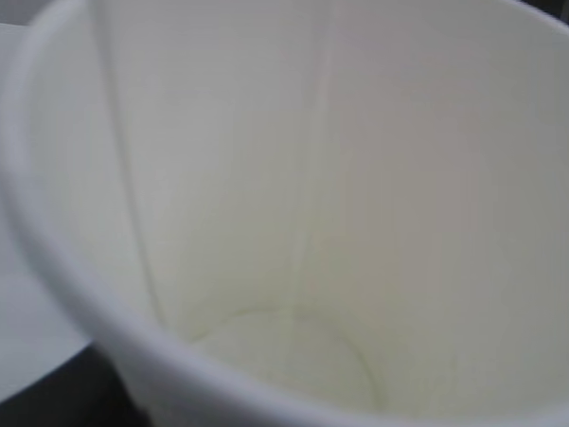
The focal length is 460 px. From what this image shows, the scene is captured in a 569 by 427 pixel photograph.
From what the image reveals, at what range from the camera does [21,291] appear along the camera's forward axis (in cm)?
20.1

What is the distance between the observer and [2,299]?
7.75 inches

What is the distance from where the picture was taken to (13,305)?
0.20m

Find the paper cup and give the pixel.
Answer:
(375, 178)

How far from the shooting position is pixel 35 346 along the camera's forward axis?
0.601 ft
